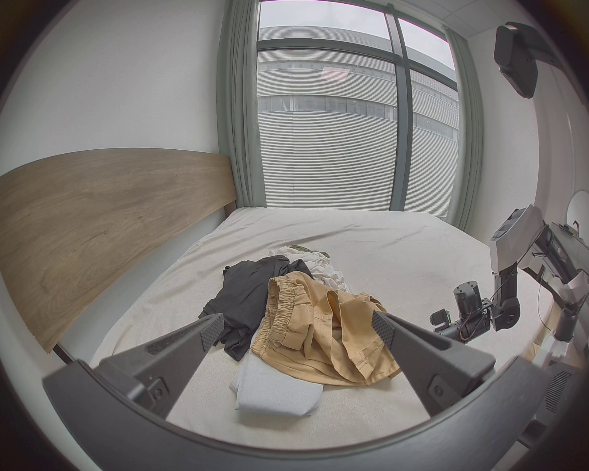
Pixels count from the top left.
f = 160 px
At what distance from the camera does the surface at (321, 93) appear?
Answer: ~114.6 centimeters
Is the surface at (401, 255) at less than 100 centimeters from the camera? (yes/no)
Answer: yes
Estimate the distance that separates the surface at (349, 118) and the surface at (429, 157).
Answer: ~94.1 centimeters
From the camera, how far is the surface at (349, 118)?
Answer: ~123.6 centimeters
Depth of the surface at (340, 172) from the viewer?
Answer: ~143.2 centimeters
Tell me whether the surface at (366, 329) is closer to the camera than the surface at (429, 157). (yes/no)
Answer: yes
